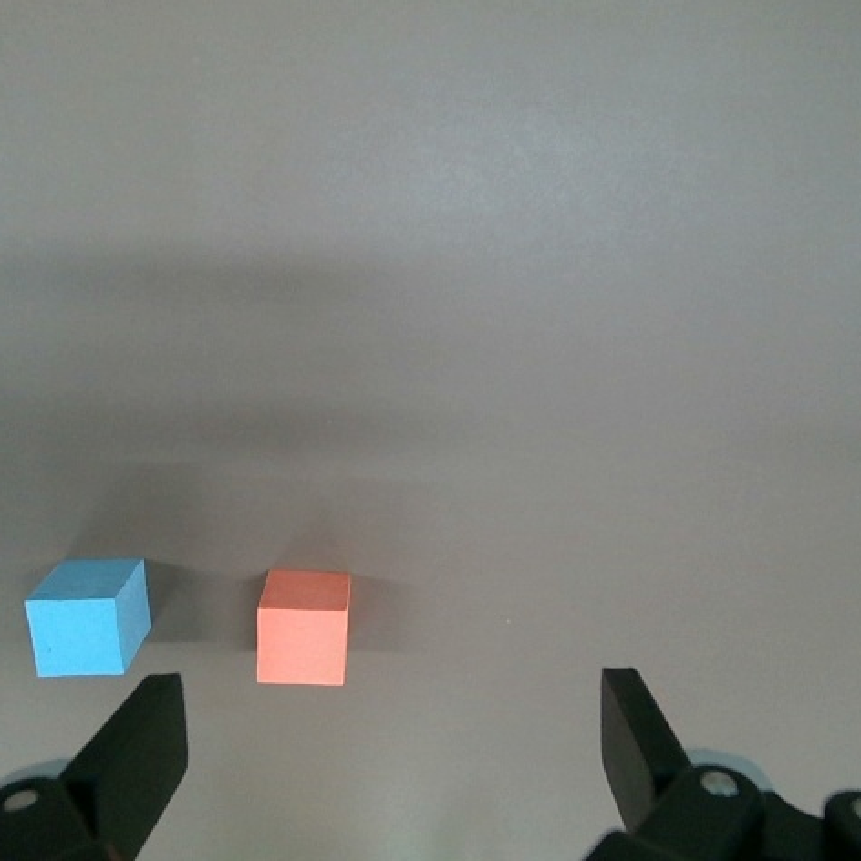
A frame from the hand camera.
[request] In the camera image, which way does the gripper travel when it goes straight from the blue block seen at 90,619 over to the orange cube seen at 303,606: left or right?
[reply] right
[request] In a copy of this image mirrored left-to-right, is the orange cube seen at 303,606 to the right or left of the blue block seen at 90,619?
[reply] left
